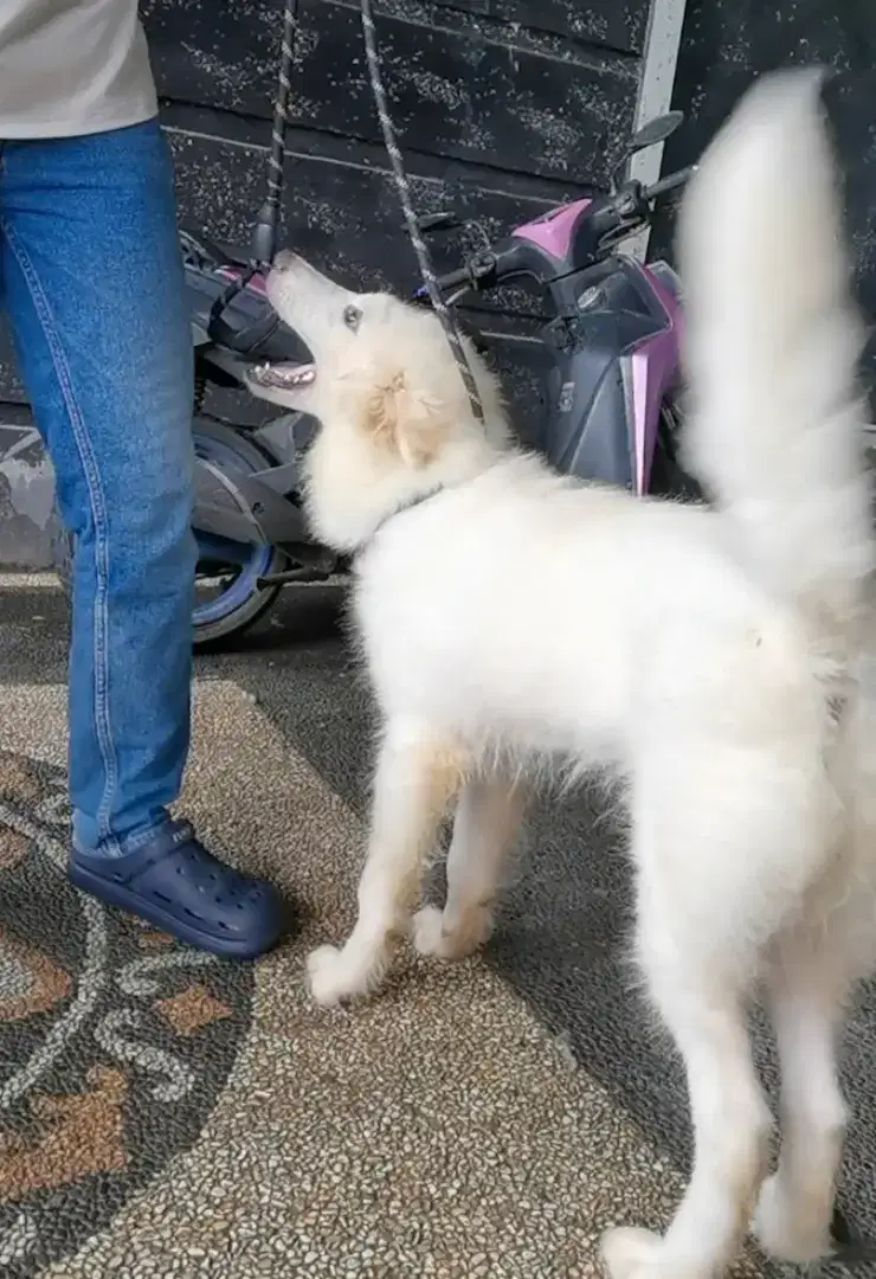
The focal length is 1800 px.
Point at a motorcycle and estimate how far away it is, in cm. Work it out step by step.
Location: (584, 383)
Opposite edges: (57, 557), (675, 281)
Apparent size = √((675 - 57)² + (557 - 281)²) = 677 px
Real size ≈ 125.8 cm
Distance from the camera = focal length × real size / apparent size = 1800 × 125.8 / 677 = 334.5 cm
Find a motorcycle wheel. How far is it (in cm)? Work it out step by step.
Location: (216, 574)
Opposite edges: (207, 646), (225, 426)
Apparent size = √((225 - 207)² + (646 - 426)²) = 221 px
Real size ≈ 43.7 cm
Distance from the camera = focal length × real size / apparent size = 1800 × 43.7 / 221 = 355.9 cm
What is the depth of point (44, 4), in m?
2.116
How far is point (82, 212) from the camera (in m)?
2.204
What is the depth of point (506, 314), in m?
4.408
